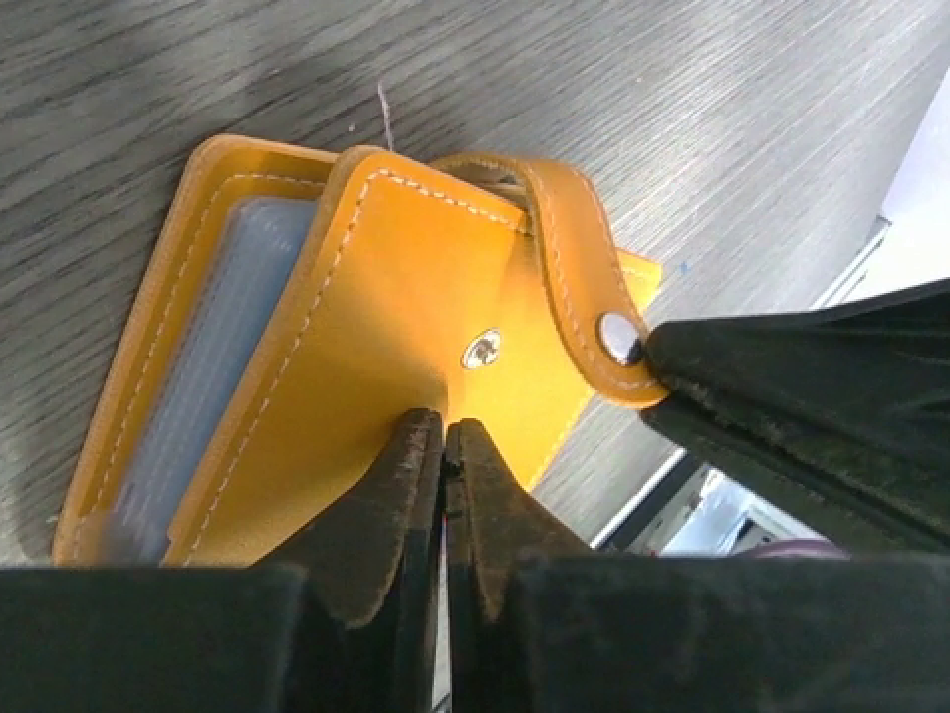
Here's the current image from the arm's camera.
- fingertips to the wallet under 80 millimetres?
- yep
